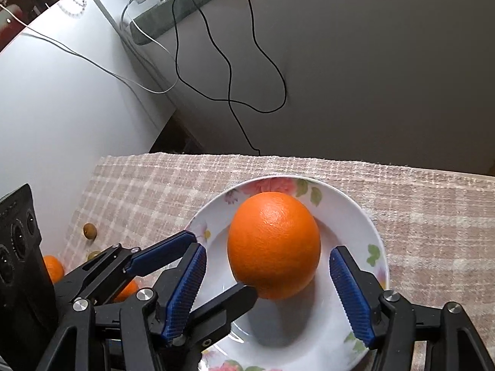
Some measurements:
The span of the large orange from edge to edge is 2.4 inches.
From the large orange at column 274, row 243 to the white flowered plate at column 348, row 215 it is 2.6 inches.
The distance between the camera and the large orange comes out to 5.2 inches.
